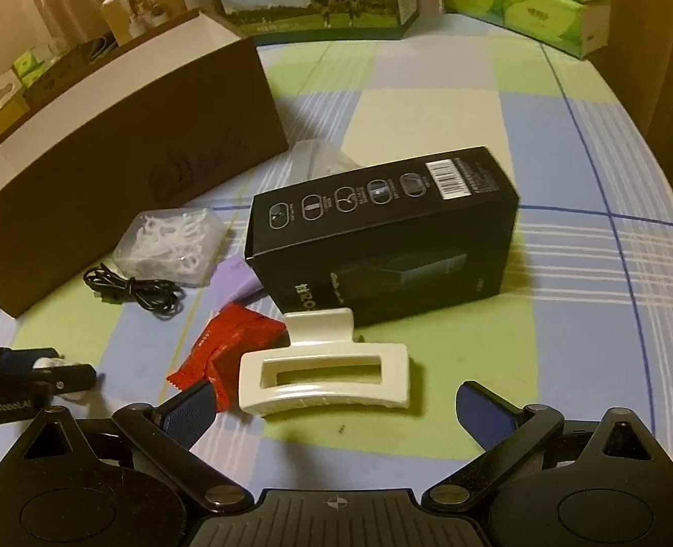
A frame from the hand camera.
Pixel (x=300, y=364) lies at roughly 0.187 metres from the camera.
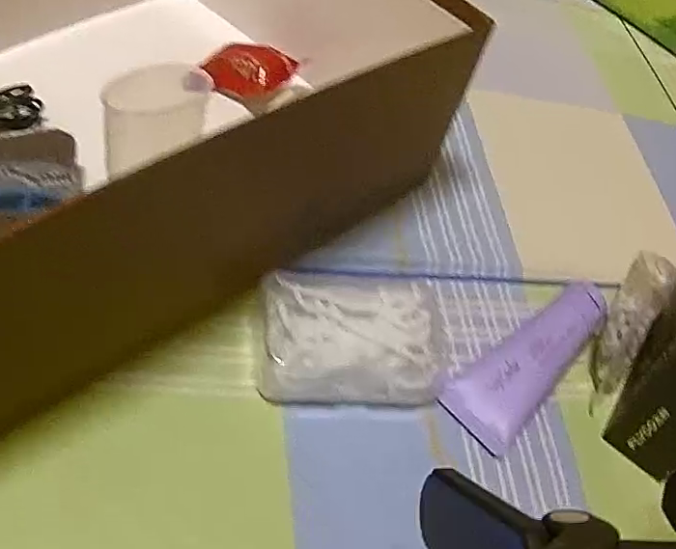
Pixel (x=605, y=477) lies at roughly 0.329 metres from the camera.
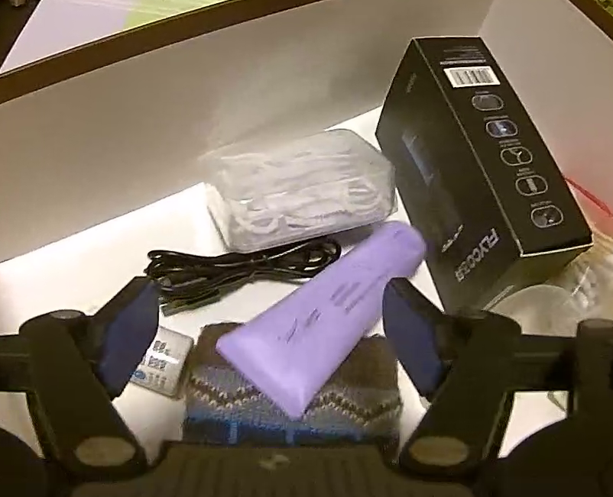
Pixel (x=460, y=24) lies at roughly 0.310 metres from the camera.
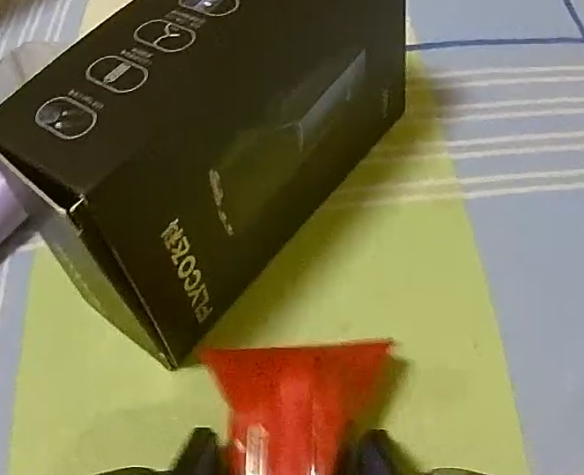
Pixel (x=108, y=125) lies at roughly 0.136 metres from the camera.
